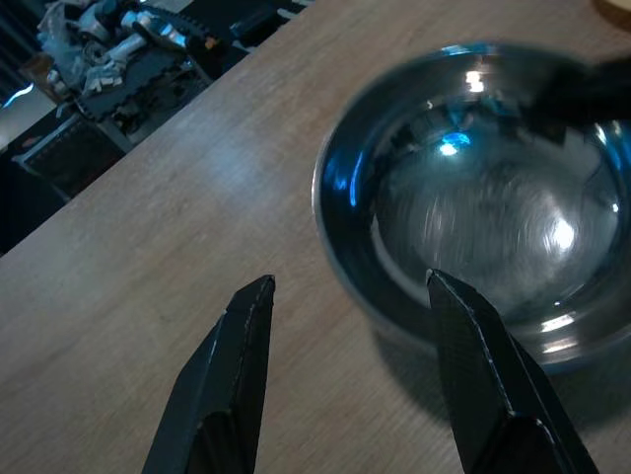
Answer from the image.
z offset the spot at x=269, y=197 from the spot at x=534, y=289 (cm): 14.1
the spot at x=441, y=328 camera distance (cm): 9.7
distance between the spot at x=542, y=316 and the spot at x=566, y=278 (cm): 2.4
estimated depth of the spot at x=566, y=278 (cm): 19.1
the spot at x=235, y=326 z-depth (cm): 8.1
dist the spot at x=441, y=328 to the spot at x=269, y=197 (cm): 25.3
depth to the spot at x=487, y=434 (cm): 6.9
the spot at x=542, y=316 depth (from camera) (cm): 18.3
